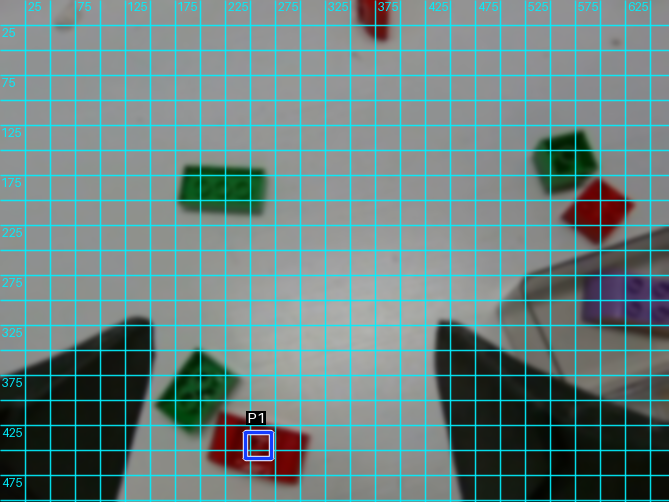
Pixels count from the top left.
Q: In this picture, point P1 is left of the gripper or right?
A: Left
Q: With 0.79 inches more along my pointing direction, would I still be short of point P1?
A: Yes
